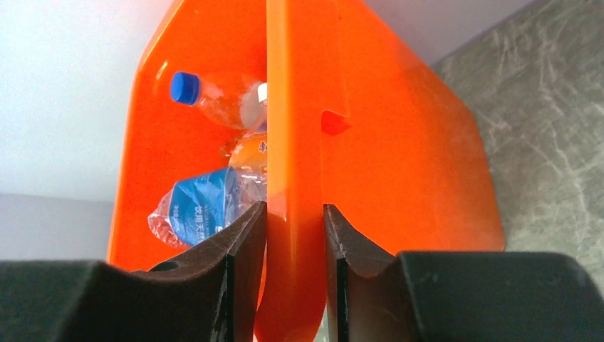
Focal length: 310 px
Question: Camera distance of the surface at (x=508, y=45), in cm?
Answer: 43.3 centimetres.

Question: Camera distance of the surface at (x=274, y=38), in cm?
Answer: 15.3 centimetres.

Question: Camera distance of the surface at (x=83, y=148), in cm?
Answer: 61.8 centimetres.

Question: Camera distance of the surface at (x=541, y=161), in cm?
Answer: 38.1 centimetres.

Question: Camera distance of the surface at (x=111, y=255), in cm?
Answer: 30.0 centimetres.

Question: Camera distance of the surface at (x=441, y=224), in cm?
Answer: 25.2 centimetres.

